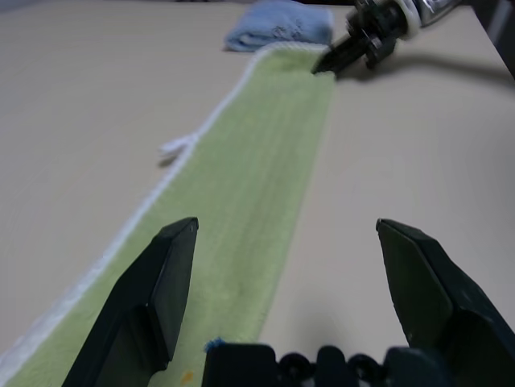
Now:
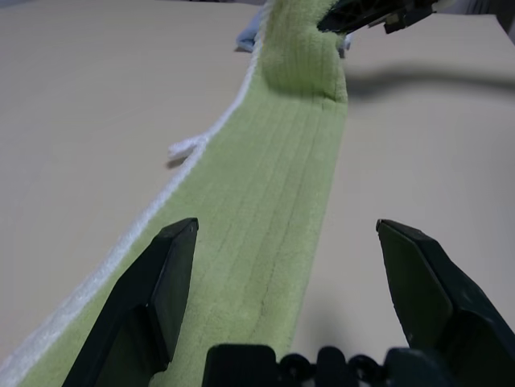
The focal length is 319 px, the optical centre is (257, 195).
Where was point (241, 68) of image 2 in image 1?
[229, 68]
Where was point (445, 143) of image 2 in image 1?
[419, 136]
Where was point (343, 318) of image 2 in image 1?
[314, 297]
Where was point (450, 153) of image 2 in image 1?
[422, 145]
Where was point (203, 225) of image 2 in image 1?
hidden
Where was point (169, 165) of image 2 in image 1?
[160, 165]
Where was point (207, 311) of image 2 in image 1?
[192, 294]
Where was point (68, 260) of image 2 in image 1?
[69, 253]
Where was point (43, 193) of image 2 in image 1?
[43, 194]
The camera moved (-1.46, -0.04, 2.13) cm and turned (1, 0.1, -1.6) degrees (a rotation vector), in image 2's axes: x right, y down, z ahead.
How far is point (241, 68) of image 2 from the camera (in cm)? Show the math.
In image 1: (229, 68)
Lens distortion: small
Corrected for the turn = (229, 68) rotated by (-1, -0.1, 1.6) degrees = (232, 74)
Parallax in x = 232 - 241 = -9 px, too small to triangulate
Estimated depth: about 45.9 cm
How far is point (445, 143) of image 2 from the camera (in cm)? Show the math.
In image 1: (419, 136)
Lens distortion: small
Corrected for the turn = (419, 136) rotated by (-1, -0.1, 1.6) degrees = (419, 146)
Parallax in x = 419 - 445 = -26 px
Pixels from centre = 419 - 257 = 162 px
Depth = (focal length * move right - pixels from centre * move ahead) / parallax = (319 * (-1.46) - 162 * 2.13) / (-26) = (-465.74 - 345.06) / (-26) = -810.8 / (-26) = 31.2 cm
